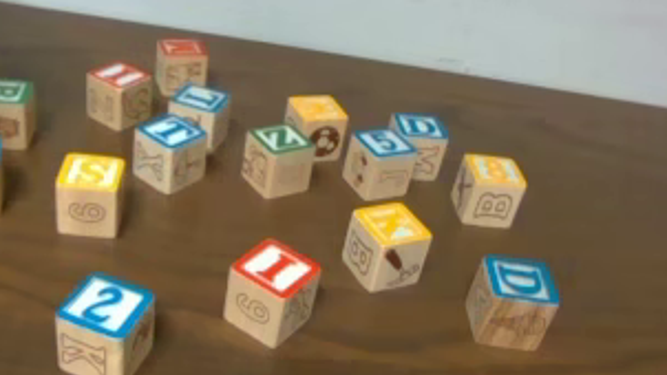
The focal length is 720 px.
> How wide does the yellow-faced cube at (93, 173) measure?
Probably around 3.2 cm.
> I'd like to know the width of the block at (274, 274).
Close to 4.3 cm.
